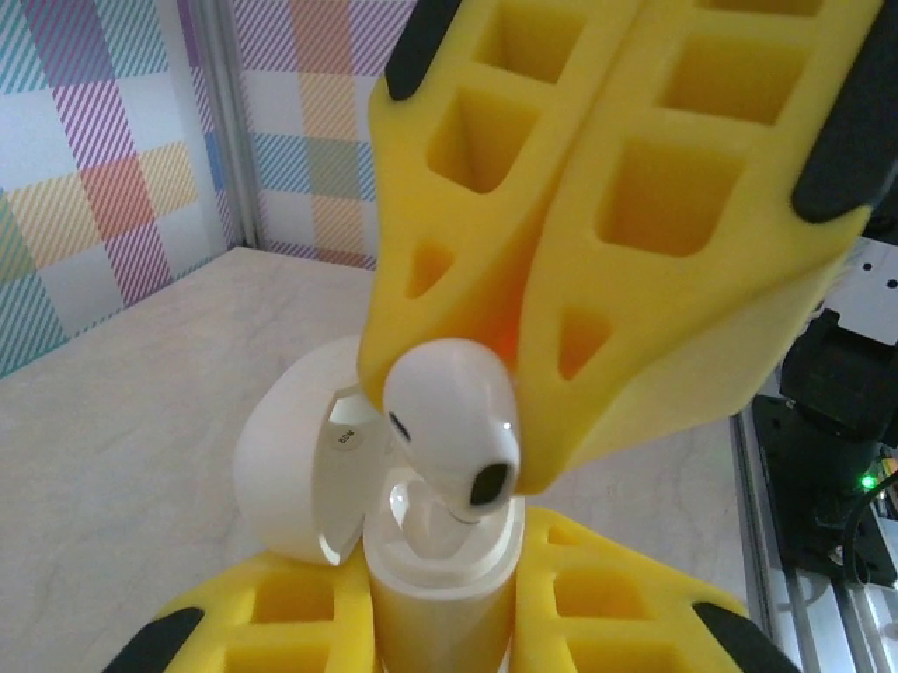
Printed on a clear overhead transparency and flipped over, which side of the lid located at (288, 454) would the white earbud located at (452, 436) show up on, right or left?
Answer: Left
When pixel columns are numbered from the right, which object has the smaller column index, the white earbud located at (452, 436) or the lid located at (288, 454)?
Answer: The white earbud
